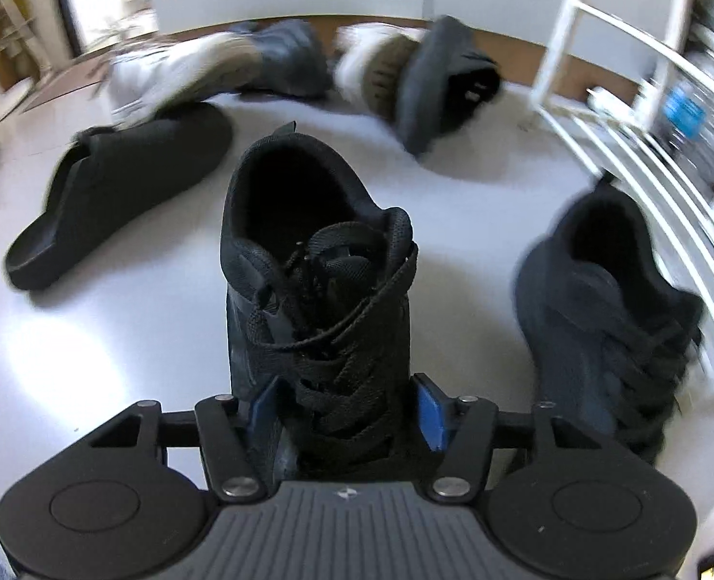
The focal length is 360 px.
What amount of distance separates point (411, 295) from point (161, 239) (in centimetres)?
22.8

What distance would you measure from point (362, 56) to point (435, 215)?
0.624 feet

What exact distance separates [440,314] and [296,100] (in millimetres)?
371

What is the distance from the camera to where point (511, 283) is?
0.274m

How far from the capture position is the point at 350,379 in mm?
112

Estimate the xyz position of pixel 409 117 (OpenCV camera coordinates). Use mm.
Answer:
(50, -162, 306)

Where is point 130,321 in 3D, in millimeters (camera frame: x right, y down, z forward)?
(-180, 24, 243)

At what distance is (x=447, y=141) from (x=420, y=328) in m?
0.257

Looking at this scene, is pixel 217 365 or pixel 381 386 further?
pixel 217 365

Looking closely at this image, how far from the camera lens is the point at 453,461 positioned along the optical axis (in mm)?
63

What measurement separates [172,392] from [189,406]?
1.8 cm

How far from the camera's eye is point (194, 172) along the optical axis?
0.323m

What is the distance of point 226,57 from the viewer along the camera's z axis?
0.821ft

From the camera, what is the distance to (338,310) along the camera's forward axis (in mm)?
125

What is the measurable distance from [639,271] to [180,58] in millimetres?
402

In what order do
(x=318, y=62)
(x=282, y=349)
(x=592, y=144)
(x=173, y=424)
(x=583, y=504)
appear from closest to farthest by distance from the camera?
(x=583, y=504), (x=173, y=424), (x=282, y=349), (x=318, y=62), (x=592, y=144)

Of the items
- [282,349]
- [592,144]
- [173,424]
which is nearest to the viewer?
[173,424]

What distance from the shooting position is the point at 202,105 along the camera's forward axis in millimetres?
314

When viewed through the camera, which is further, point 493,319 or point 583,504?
point 493,319

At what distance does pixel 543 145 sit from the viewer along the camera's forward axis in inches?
16.15

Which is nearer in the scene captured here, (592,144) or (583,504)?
(583,504)

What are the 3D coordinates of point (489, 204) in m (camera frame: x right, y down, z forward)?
(0.130, -0.084, 0.328)

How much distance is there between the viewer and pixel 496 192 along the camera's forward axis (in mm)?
340
